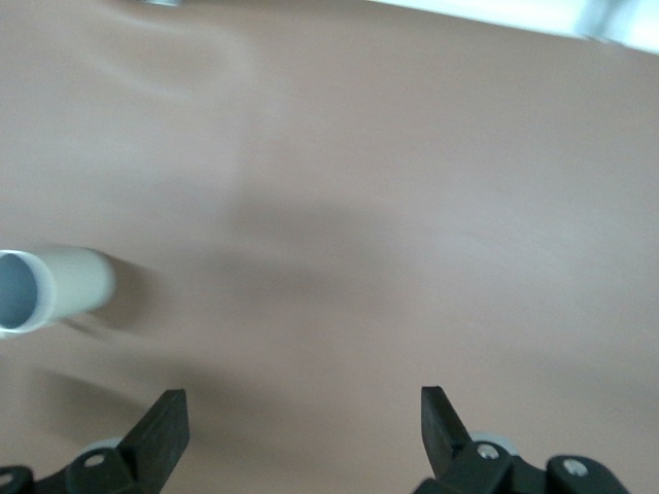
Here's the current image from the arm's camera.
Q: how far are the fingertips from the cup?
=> About 349 millimeters.
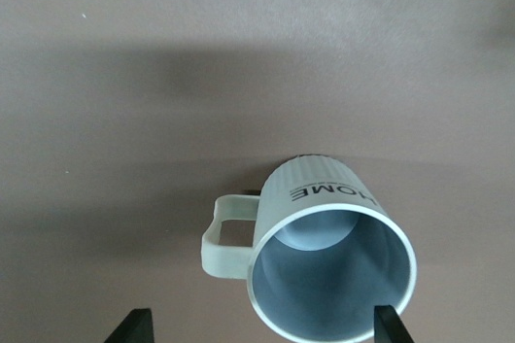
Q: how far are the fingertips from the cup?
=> About 110 millimeters.
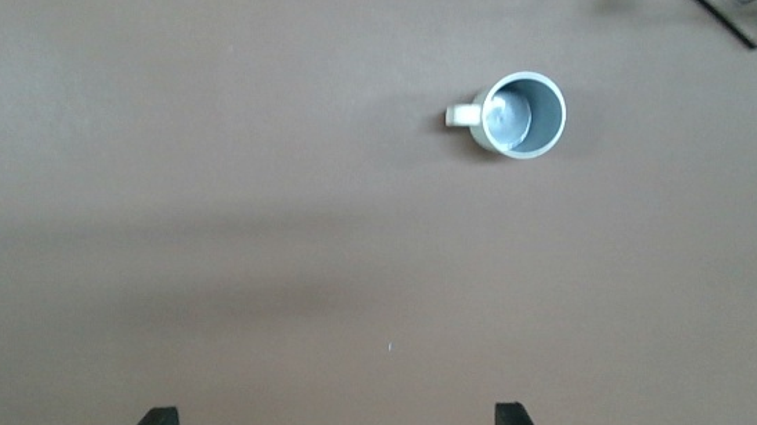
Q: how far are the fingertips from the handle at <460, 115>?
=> About 431 millimeters.
